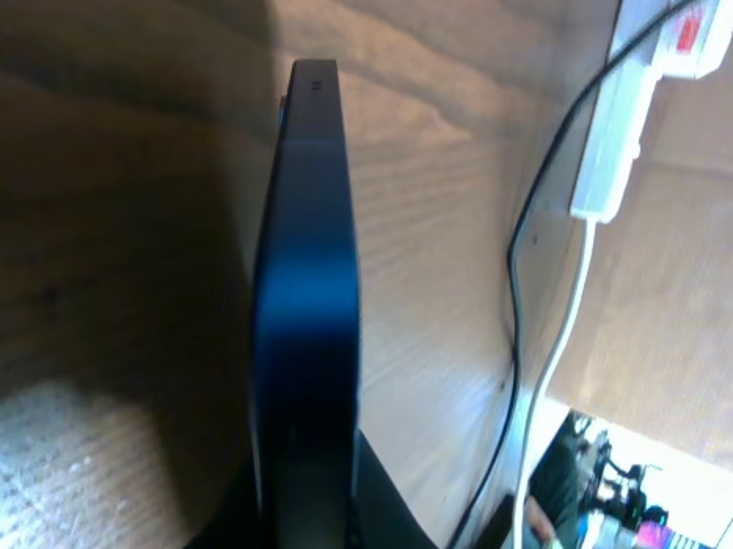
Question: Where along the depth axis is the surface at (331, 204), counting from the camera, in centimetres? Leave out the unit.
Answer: 6.5

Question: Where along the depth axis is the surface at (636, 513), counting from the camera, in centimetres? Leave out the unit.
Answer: 204.3

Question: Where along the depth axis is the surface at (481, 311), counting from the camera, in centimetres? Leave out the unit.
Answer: 27.8

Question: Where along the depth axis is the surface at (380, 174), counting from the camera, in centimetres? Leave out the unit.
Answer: 15.3

